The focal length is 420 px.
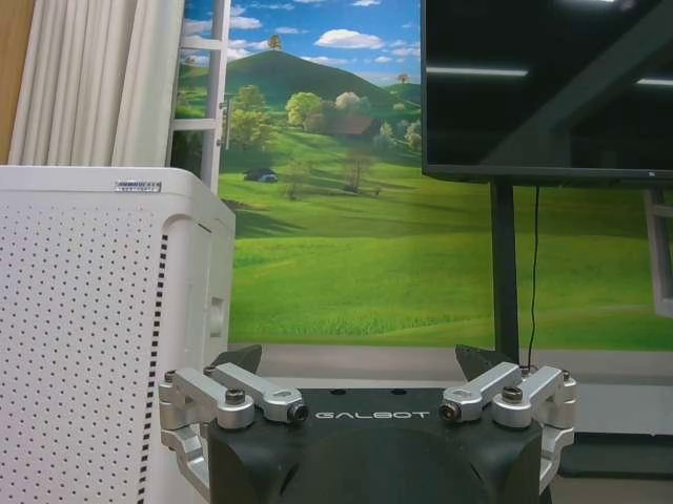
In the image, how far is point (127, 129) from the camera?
1.02 meters

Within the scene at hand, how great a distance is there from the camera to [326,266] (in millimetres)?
1106

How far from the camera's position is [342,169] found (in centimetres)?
114.5

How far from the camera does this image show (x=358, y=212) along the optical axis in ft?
3.69

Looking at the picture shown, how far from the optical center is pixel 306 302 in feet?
3.59

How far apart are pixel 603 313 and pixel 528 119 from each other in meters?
0.55

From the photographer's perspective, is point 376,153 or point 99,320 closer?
point 99,320

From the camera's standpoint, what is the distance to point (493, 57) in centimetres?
89.0

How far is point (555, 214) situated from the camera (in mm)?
1100

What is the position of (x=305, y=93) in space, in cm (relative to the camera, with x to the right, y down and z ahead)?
(-9.5, -47.3, 118.4)

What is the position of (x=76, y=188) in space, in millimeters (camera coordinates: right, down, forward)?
(-388, -104, 608)

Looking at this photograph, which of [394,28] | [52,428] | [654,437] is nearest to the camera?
[52,428]

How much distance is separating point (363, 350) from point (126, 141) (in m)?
0.79

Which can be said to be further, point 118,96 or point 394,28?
point 394,28

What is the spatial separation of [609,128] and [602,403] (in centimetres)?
66.3

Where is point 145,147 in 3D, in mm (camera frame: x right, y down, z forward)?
(-488, -281, 1042)

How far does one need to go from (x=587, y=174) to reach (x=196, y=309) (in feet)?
2.68

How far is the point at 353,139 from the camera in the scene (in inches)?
45.57

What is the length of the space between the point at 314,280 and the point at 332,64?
63.1cm

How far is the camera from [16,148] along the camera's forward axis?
3.345ft

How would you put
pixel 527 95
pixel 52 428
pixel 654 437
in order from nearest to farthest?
pixel 52 428, pixel 527 95, pixel 654 437

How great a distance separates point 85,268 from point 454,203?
87.3cm

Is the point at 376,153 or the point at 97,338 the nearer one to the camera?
the point at 97,338
